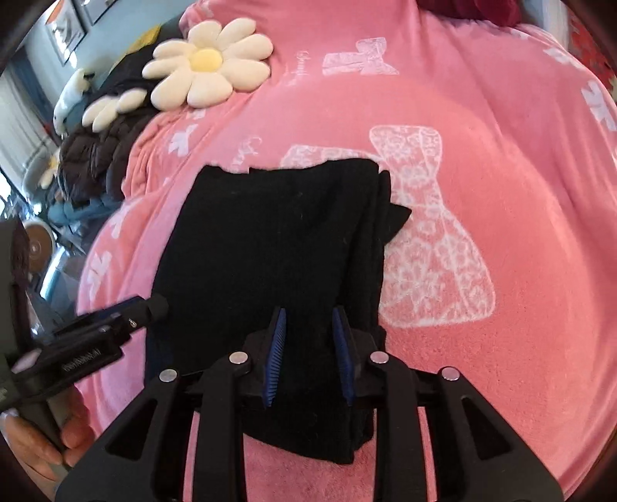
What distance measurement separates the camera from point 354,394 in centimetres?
6.1

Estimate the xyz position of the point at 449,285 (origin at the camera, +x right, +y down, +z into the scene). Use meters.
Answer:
(0.112, 0.027, 0.164)

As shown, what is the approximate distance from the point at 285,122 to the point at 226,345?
14.19 inches

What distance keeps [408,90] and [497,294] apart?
43.1cm

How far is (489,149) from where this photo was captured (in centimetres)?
24.8

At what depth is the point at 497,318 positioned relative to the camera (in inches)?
5.56

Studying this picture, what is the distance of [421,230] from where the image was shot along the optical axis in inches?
7.63

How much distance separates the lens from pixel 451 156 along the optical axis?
0.24 m

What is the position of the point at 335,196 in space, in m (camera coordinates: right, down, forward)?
(0.019, -0.040, 0.170)

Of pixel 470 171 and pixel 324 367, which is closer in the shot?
pixel 324 367

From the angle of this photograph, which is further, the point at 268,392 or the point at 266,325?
the point at 266,325

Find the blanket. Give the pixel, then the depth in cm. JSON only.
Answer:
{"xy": [501, 193], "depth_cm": 20.3}

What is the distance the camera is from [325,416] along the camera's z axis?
101 mm

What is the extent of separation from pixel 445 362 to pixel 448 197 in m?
0.16

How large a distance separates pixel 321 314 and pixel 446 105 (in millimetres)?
439

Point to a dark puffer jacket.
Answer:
(96, 162)

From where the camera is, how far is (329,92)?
1.367 feet

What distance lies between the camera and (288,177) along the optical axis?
0.674 ft

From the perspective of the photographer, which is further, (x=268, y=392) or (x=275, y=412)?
(x=275, y=412)
